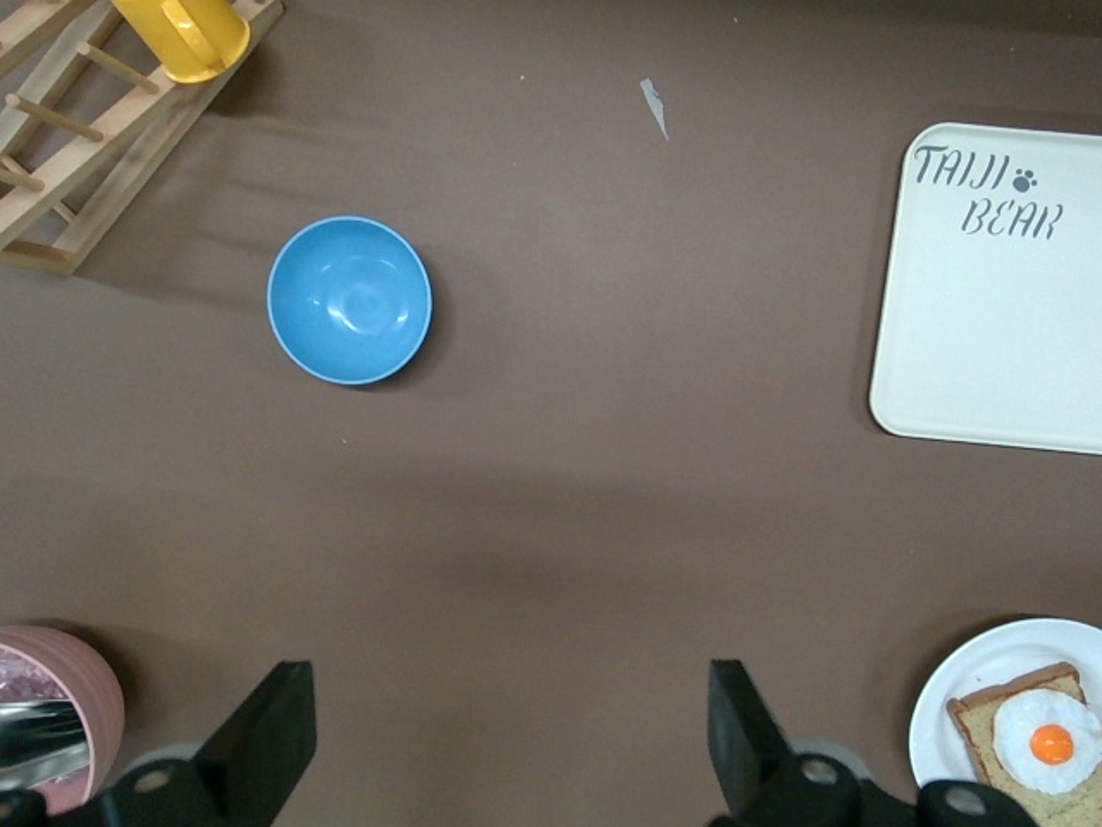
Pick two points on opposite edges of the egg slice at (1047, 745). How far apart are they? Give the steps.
Physical size ~ 9.1 cm
Endpoints: (1047, 690), (1047, 793)
Apparent size = 793 - 690 = 103 px
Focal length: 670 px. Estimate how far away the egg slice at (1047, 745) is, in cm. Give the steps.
Depth = focal length * physical size / apparent size = 670 * 9.1 / 103 = 59.2 cm
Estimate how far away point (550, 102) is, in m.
0.57
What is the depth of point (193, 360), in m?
0.60
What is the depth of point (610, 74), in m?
0.56
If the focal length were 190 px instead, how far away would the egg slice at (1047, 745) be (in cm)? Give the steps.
Depth = focal length * physical size / apparent size = 190 * 9.1 / 103 = 16.8 cm
